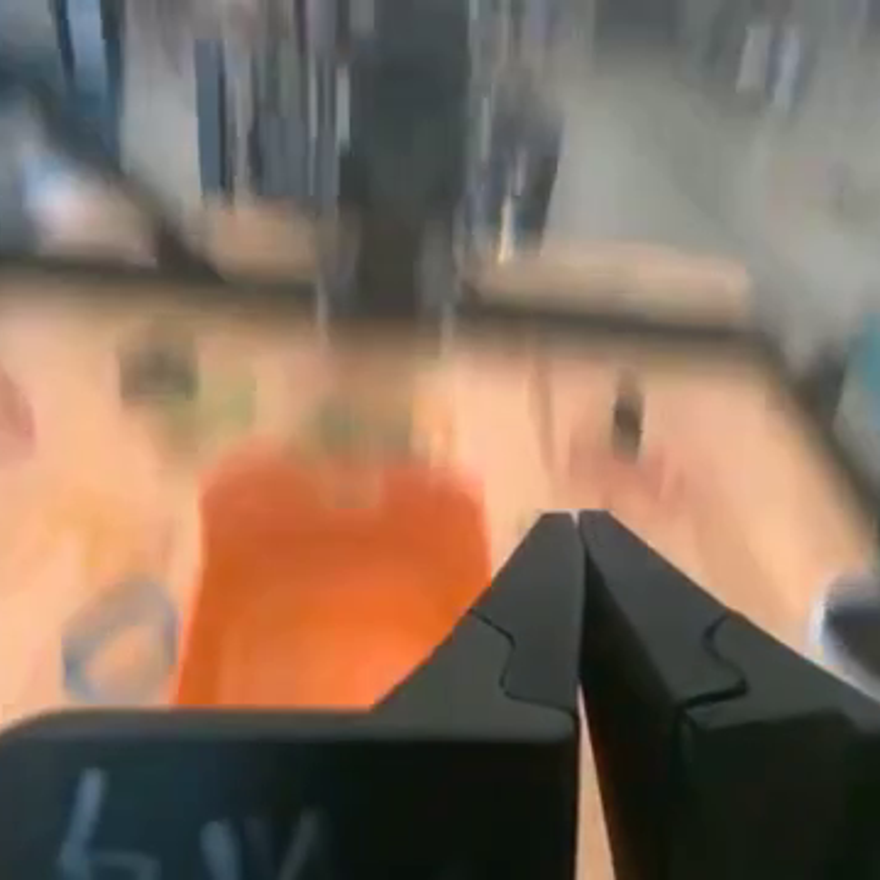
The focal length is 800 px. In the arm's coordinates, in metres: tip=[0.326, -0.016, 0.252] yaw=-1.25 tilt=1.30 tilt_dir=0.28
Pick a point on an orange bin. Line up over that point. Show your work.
Orange bin: pixel (348, 563)
Spot straight below the gripper: below the picture
Gap right in the picture ≈ -0.051 m
Gap up in the picture ≈ 0.251 m
Picture right, in the arm's axes = (cos(yaw), sin(yaw)) = (cos(-1.25), sin(-1.25)) = (0.315, -0.949)
Picture up, in the arm's axes = (-sin(yaw), cos(yaw)) = (0.949, 0.315)
Move = gap right · picture right + gap up · picture up = -0.051 · (0.315, -0.949) + 0.251 · (0.949, 0.315) = (0.222, 0.127) m
Goal = tip + move = (0.326, -0.016) + (0.222, 0.127) = (0.548, 0.111) m
Distance to move = √(0.222² + 0.127²) = 0.256 m
Lined up before moving (within 0.02 m)? 0.256 ≥ 0.02, so no
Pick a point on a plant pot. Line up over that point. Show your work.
Plant pot: pixel (851, 634)
Spot straight below the gripper: below the picture
Gap right in the picture ≈ 0.208 m
Gap up in the picture ≈ 0.189 m
Picture right, in the arm's axes = (cos(yaw), sin(yaw)) = (cos(-1.25), sin(-1.25)) = (0.315, -0.949)
Picture up, in the arm's axes = (-sin(yaw), cos(yaw)) = (0.949, 0.315)
Move = gap right · picture right + gap up · picture up = 0.208 · (0.315, -0.949) + 0.189 · (0.949, 0.315) = (0.245, -0.138) m
Goal = tip + move = (0.326, -0.016) + (0.245, -0.138) = (0.571, -0.154) m
Distance to move = √(0.245² + (-0.138)²) = 0.281 m
Lined up before moving (within 0.02 m)? 0.281 ≥ 0.02, so no
